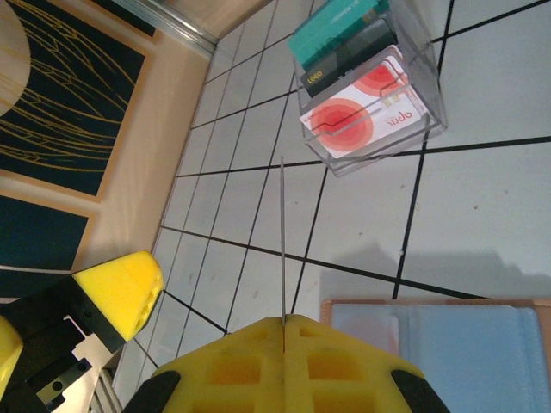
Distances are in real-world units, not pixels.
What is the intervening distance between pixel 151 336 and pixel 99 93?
1.528 feet

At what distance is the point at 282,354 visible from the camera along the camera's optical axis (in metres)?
0.069

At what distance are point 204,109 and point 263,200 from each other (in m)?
0.326

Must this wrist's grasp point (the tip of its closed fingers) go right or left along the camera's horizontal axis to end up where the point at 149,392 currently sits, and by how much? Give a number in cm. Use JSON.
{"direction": "left", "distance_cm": 2.4}

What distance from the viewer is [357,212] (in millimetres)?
292

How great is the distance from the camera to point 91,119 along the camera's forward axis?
2.120 feet

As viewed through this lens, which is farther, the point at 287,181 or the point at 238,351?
the point at 287,181

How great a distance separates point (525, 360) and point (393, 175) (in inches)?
5.91

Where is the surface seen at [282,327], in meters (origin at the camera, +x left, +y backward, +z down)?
(-0.002, -0.082, 0.028)

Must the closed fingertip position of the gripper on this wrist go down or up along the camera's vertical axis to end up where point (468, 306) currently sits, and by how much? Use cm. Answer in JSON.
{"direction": "down", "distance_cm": 2.2}

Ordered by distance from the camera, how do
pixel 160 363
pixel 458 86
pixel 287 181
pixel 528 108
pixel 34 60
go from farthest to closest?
pixel 34 60, pixel 160 363, pixel 287 181, pixel 458 86, pixel 528 108

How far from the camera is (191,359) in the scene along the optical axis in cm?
6.8

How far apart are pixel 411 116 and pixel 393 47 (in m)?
0.053

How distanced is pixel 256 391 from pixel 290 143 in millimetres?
358

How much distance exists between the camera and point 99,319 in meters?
0.224

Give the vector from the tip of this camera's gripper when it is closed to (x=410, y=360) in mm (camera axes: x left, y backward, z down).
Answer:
(-84, -121, 61)

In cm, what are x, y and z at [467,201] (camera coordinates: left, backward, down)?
(-12.7, -22.3, -0.5)

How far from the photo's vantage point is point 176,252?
55.5 centimetres

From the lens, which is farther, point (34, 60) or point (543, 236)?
point (34, 60)

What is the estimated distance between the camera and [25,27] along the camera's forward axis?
0.581 m

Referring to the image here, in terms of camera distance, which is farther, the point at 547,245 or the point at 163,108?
the point at 163,108

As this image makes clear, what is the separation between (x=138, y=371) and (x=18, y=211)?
34.4 cm

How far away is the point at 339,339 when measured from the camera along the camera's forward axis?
0.075m

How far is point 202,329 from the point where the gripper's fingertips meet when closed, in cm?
36.7

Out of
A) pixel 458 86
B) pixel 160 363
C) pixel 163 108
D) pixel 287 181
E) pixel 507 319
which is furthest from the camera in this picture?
pixel 163 108

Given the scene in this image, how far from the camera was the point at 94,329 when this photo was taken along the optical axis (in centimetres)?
22.6

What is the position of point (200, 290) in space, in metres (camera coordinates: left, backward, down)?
(0.102, -0.461, 0.109)
